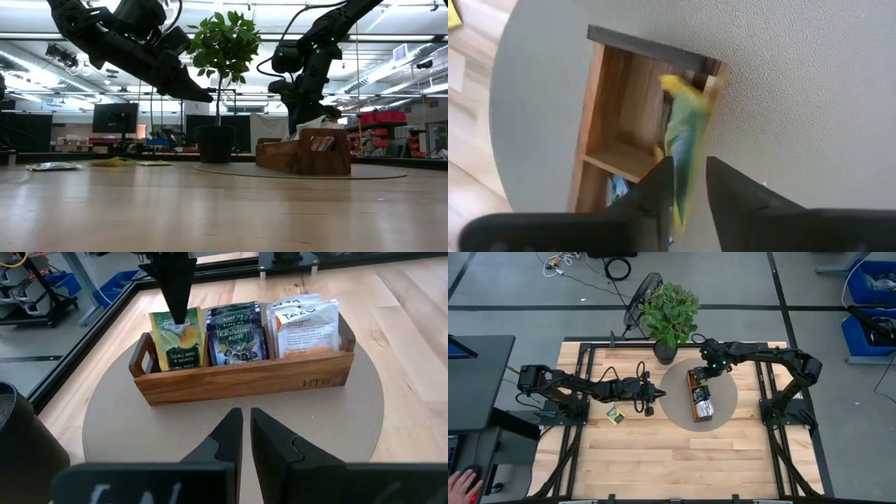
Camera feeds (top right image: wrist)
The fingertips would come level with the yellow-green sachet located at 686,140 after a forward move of 2 centimeters.
